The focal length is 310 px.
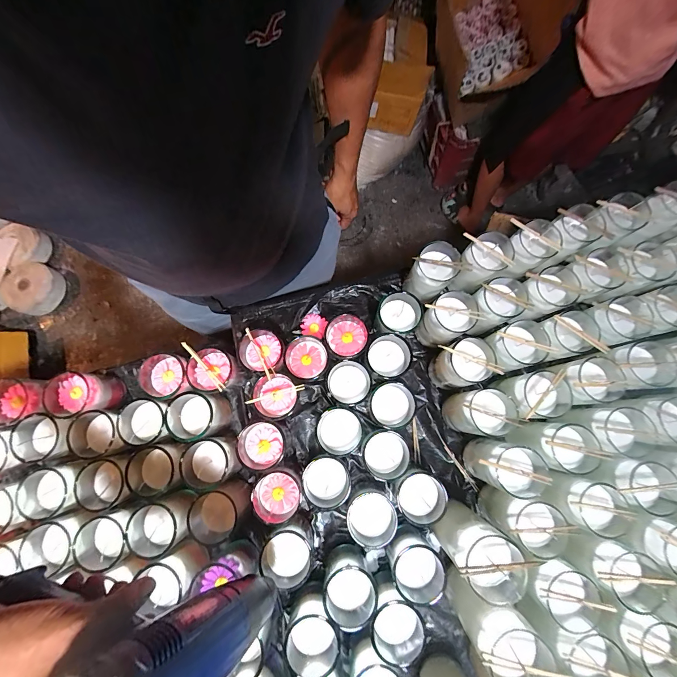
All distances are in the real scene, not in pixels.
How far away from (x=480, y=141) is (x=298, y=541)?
4.520 feet

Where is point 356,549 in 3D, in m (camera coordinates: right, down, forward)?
(0.029, 0.342, 0.510)

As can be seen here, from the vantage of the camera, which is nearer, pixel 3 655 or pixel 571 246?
pixel 3 655

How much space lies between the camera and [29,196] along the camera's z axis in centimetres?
22.4

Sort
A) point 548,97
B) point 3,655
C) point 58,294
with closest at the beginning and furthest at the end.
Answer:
point 3,655 → point 548,97 → point 58,294

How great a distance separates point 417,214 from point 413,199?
0.07 metres

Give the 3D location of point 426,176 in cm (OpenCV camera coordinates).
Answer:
(40.4, -74.2, 144.0)

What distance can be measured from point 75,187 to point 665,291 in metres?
0.76

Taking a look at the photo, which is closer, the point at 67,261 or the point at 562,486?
the point at 562,486

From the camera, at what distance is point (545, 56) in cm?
90.0

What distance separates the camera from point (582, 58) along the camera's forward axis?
0.79 m

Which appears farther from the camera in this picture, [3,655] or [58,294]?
[58,294]

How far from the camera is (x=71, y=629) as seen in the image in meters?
0.21

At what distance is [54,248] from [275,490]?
5.251 feet

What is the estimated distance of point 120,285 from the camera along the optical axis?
1353 mm

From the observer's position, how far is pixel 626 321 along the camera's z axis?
0.49m

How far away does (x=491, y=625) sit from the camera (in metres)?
0.38

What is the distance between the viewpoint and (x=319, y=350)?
0.52 metres

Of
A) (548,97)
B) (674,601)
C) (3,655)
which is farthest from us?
(548,97)

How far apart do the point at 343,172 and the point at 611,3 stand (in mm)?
657

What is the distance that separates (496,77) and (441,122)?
25.3 cm

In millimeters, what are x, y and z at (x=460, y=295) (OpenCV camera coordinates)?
(189, -67, 486)

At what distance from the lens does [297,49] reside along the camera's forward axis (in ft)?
0.71
